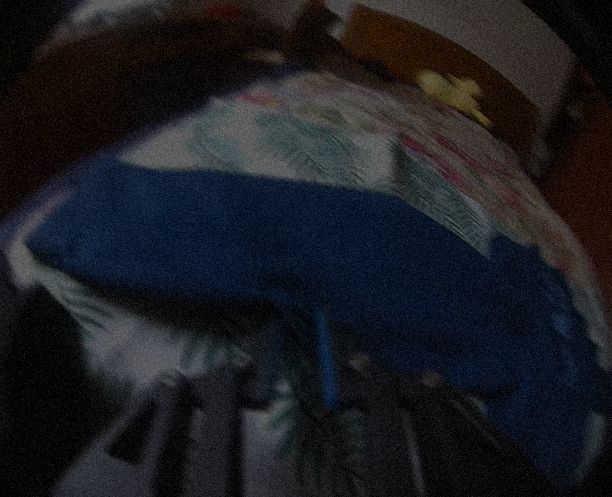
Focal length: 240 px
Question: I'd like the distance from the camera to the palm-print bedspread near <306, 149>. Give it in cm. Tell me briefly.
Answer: 23.9 centimetres or so.

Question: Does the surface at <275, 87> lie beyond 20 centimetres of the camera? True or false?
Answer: True.

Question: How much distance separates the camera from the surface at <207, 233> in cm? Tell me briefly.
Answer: Approximately 12.0 centimetres.

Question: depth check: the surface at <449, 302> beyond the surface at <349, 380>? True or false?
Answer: True.

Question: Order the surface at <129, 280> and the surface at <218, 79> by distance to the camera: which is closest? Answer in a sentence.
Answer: It's the surface at <129, 280>.

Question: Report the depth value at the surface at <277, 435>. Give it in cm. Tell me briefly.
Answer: 7.2 centimetres from the camera.

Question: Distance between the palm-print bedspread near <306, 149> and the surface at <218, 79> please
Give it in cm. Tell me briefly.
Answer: 95.3 centimetres or so.

